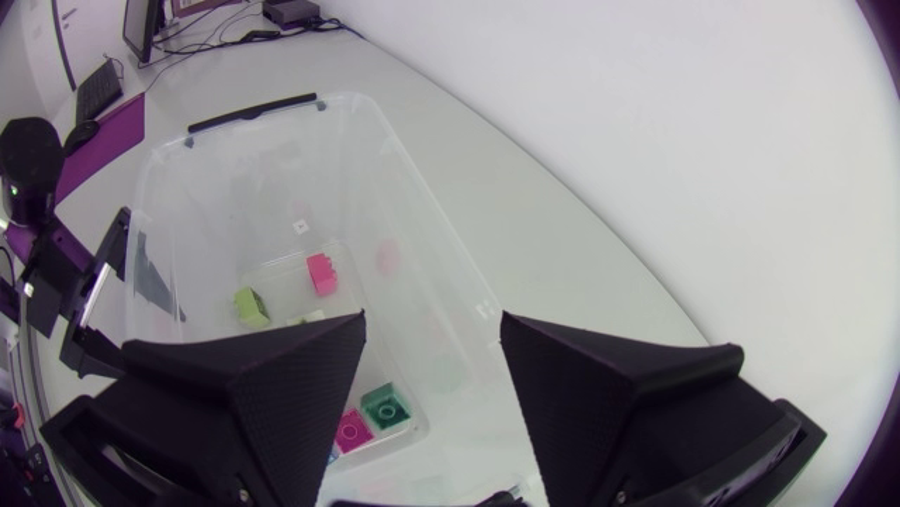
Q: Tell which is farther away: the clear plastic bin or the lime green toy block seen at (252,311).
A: The clear plastic bin.
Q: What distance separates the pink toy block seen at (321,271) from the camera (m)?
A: Around 0.295 metres.
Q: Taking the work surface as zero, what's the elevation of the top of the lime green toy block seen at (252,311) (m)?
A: Around 0.035 metres.
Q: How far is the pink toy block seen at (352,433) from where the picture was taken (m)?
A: Around 0.227 metres.
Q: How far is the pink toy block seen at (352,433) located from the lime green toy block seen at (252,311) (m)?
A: Around 0.141 metres.
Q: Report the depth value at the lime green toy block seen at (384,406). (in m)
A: Around 0.243 metres.
